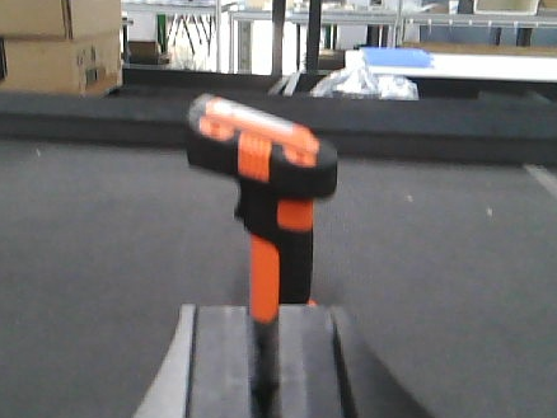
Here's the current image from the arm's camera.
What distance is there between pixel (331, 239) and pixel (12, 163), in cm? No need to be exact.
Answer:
About 51 cm.
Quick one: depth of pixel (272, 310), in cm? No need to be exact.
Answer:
About 46 cm.
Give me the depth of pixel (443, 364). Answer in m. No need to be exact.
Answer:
About 0.47 m.
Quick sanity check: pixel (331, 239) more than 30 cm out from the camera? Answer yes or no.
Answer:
Yes.
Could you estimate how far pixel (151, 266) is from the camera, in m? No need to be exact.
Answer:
About 0.61 m.
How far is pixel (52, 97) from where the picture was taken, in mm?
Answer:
About 1001 mm.
